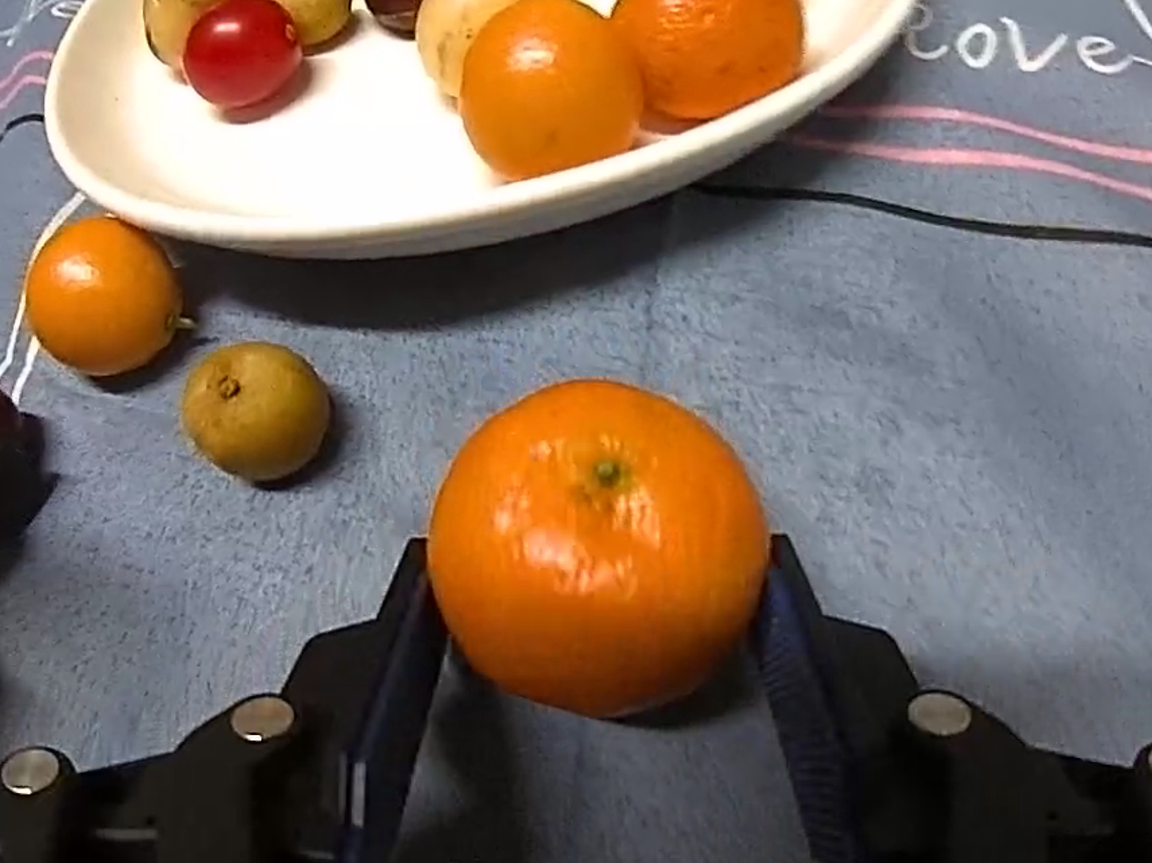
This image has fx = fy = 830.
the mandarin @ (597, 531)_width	42 mm
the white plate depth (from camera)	189 mm
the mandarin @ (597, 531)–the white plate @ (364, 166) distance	129 mm
